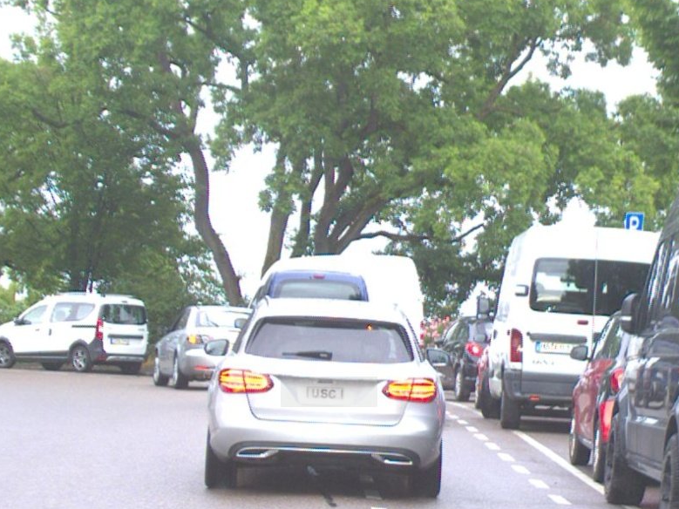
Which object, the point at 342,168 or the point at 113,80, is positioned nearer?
the point at 113,80

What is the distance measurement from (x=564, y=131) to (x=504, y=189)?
1.87 metres

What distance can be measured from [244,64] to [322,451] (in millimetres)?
49823

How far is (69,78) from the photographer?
76345 millimetres

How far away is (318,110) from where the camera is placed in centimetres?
6494

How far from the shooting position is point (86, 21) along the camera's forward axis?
7777 centimetres

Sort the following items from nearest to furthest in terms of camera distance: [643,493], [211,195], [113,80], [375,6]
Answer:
1. [643,493]
2. [375,6]
3. [113,80]
4. [211,195]

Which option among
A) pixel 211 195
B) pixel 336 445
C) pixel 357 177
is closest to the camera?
pixel 336 445

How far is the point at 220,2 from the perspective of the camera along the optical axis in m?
65.7

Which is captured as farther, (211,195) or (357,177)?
(211,195)

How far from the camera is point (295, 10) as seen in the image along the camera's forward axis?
63557mm

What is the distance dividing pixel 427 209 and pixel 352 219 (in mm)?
5638

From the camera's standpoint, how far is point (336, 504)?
68.5 ft

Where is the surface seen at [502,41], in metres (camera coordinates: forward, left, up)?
(72.10, -3.93, 5.11)

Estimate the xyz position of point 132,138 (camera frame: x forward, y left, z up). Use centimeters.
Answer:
(7563, 522, 291)

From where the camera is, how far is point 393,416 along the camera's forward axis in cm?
2120

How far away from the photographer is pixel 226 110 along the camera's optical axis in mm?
69973

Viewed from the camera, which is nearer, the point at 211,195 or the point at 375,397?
the point at 375,397

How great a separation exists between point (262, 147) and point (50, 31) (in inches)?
562

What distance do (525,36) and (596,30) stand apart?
425 cm

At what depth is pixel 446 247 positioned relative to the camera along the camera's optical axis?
7136cm

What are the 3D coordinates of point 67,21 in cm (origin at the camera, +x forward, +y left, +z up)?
(7854, 711, 606)

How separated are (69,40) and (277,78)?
515 cm
